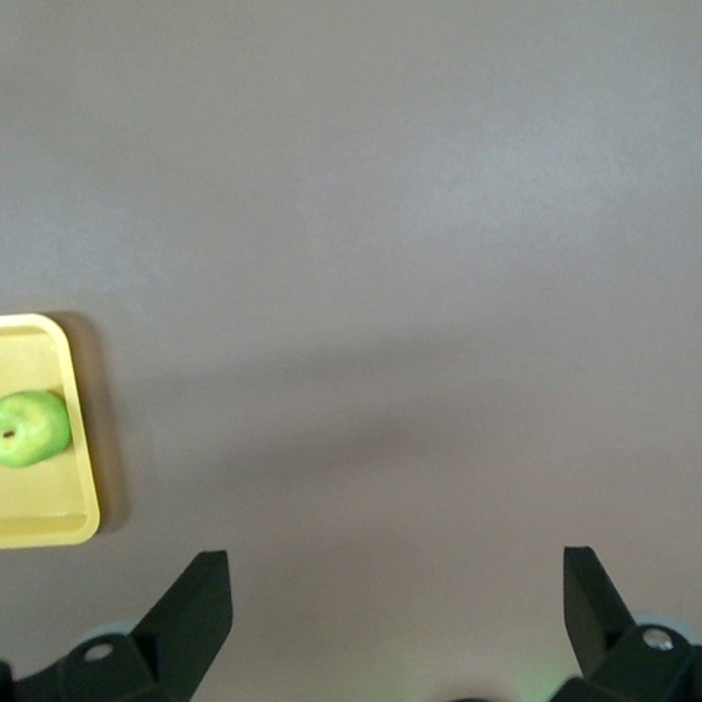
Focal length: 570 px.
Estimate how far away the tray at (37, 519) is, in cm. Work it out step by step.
Physical span ≈ 26.9 cm
Opposite edges: (32, 315), (32, 546)
Apparent span = 546 - 315 = 231 px
Distance = focal length · physical span / apparent span = 570 · 26.9 / 231 = 66.4 cm
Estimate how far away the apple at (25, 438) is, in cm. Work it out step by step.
Physical span ≈ 7.9 cm
Opposite edges: (11, 393), (34, 464)
Apparent span = √((34 - 11)² + (464 - 393)²) = 75 px
Distance = focal length · physical span / apparent span = 570 · 7.9 / 75 = 60.0 cm
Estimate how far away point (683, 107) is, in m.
0.566
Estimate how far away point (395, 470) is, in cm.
64.5
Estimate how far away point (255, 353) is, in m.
0.626
